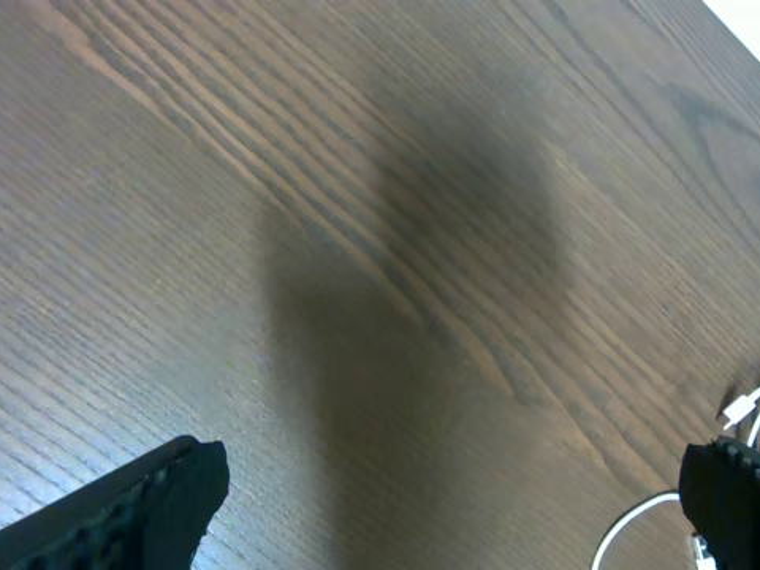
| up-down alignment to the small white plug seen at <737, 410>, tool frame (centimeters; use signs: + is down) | 14.5 |
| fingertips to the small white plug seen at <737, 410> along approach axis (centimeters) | 19.0 |
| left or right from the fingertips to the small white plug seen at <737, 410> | right |
